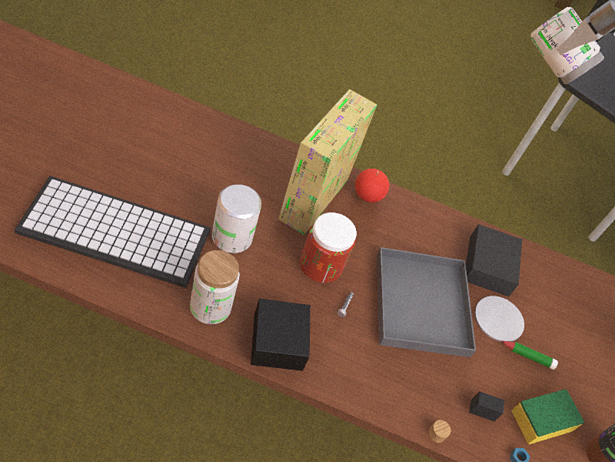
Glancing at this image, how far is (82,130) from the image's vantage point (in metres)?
1.36

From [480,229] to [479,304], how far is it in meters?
0.15

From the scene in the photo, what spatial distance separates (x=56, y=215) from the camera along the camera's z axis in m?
1.22

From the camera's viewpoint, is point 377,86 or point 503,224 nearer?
point 503,224

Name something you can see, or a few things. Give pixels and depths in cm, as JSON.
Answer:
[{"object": "box", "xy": [326, 160], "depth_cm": 116.9}]

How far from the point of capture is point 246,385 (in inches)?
74.74

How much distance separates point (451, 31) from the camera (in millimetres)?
3073

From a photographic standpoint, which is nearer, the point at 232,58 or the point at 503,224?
the point at 503,224

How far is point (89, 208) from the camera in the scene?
1240 millimetres

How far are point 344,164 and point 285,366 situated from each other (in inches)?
15.15

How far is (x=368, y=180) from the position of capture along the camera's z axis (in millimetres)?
1366

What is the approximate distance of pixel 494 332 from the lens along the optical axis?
50.49 inches

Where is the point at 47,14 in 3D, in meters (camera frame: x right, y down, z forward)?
(-0.950, -0.790, 2.596)

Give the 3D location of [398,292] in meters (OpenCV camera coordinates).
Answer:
(0.165, 0.112, 1.290)

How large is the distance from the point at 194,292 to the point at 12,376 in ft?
2.96

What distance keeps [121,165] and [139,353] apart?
71.9cm

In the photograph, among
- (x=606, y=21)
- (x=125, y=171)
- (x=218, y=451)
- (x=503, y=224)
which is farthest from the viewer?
(x=503, y=224)

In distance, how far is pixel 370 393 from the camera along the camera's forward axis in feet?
3.81
